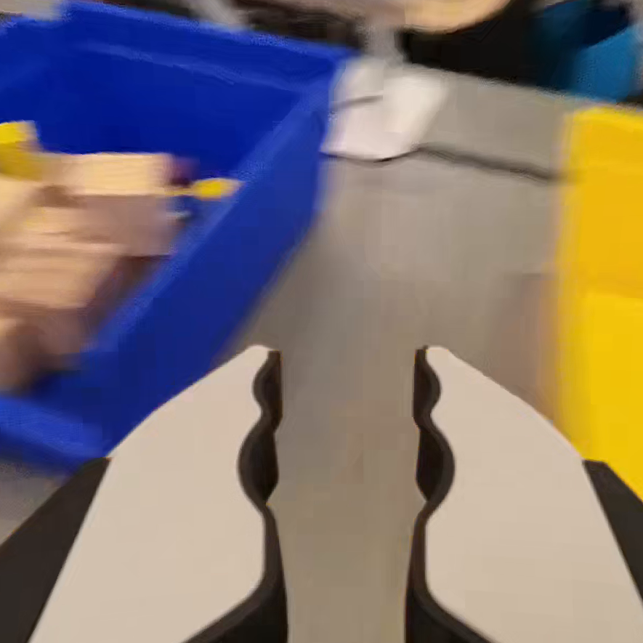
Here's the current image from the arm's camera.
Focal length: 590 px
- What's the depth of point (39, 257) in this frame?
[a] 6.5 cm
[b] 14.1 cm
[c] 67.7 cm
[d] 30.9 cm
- d
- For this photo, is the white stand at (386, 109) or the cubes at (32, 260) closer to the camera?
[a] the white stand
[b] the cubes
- b
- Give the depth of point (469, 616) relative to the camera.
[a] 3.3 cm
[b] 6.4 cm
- b
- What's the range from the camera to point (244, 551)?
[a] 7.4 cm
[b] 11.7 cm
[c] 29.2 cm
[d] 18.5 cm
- a
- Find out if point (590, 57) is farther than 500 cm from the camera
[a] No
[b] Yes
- a
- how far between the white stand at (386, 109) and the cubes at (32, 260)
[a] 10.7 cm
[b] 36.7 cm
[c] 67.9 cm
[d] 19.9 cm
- b
